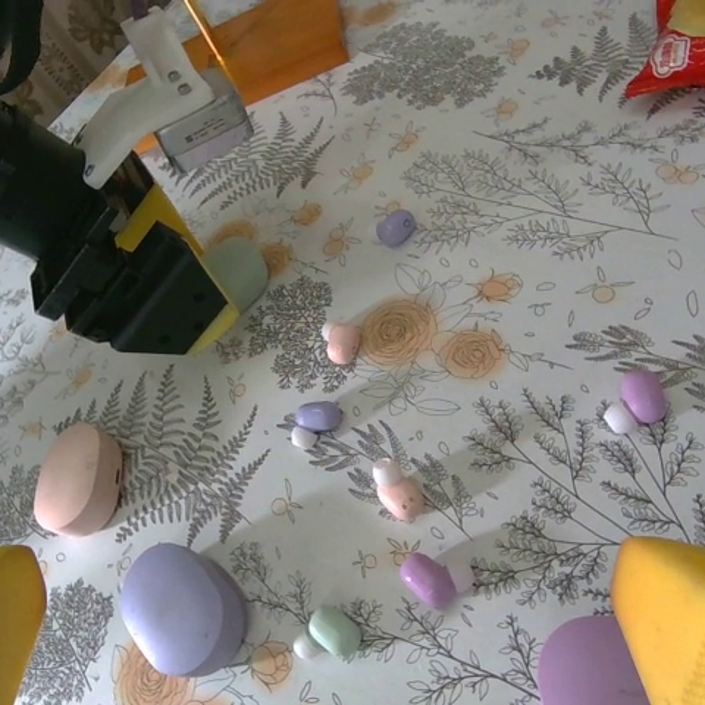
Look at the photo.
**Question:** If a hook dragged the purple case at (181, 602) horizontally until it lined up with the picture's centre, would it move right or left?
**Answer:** right

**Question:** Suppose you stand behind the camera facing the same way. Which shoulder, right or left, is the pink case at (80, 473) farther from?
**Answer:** right

